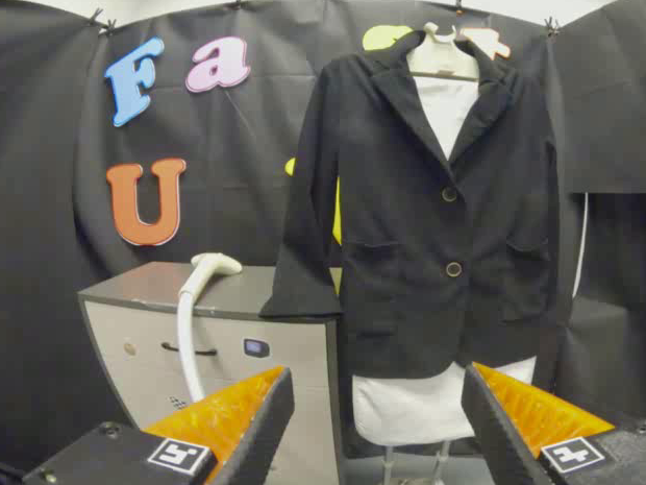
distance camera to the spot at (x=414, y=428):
517 mm
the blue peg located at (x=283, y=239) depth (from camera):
can't see any blue peg
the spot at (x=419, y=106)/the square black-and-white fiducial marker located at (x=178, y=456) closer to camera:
the square black-and-white fiducial marker located at (x=178, y=456)
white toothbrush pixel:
not visible
